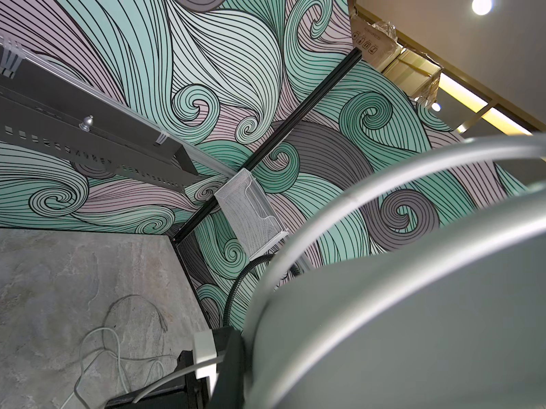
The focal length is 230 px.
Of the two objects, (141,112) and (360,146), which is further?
(360,146)

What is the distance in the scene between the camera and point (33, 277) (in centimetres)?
46.1

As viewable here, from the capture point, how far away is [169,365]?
593 mm

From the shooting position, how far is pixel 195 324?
75.5cm

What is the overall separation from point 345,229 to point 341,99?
41.4 centimetres

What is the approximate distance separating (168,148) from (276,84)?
0.369 m

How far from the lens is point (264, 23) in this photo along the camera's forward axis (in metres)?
0.550

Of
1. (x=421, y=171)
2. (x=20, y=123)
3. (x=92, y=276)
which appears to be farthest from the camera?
(x=92, y=276)

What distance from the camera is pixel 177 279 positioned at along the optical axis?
32.26 inches

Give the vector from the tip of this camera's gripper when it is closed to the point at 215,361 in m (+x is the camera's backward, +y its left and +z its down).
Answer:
(-0.119, 0.044, 0.088)

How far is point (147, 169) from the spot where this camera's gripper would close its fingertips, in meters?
0.444

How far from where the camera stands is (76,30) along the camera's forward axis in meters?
0.352

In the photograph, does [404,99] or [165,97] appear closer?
[165,97]

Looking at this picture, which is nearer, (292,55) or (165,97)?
(165,97)

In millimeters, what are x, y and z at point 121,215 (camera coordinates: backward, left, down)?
(-715, 509, 35)

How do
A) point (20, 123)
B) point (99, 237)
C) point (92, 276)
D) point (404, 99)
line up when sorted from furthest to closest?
point (404, 99) → point (99, 237) → point (92, 276) → point (20, 123)

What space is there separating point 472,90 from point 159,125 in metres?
2.569

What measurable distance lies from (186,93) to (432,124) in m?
0.681

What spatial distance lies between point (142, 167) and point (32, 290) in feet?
1.211

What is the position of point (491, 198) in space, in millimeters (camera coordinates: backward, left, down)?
(-644, -541, -13)

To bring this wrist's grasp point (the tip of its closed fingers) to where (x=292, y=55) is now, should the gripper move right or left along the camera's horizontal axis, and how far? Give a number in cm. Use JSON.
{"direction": "right", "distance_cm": 6.1}

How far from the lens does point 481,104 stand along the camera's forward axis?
213.7 cm

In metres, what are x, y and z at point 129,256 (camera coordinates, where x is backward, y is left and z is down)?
(-0.710, 0.481, 0.161)

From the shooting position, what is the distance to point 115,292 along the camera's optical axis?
59.8 centimetres

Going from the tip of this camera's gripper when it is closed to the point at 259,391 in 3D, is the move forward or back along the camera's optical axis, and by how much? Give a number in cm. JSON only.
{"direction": "back", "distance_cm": 3.2}

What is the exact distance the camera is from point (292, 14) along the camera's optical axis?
580 mm

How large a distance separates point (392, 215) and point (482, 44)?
197.1 cm
